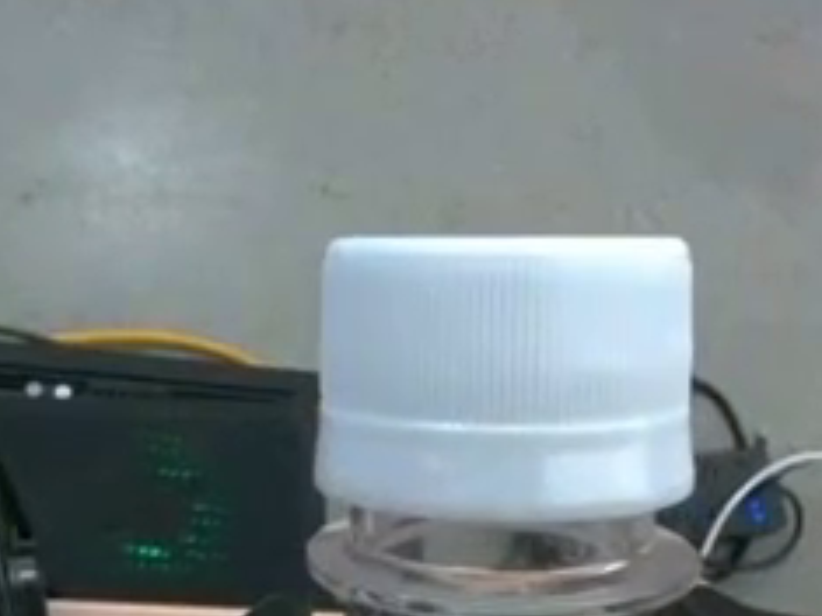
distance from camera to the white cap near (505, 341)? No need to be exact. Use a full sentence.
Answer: The white cap near (505, 341) is at a depth of 10 centimetres.
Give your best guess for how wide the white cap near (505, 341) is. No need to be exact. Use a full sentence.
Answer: The white cap near (505, 341) is roughly 3 centimetres across.
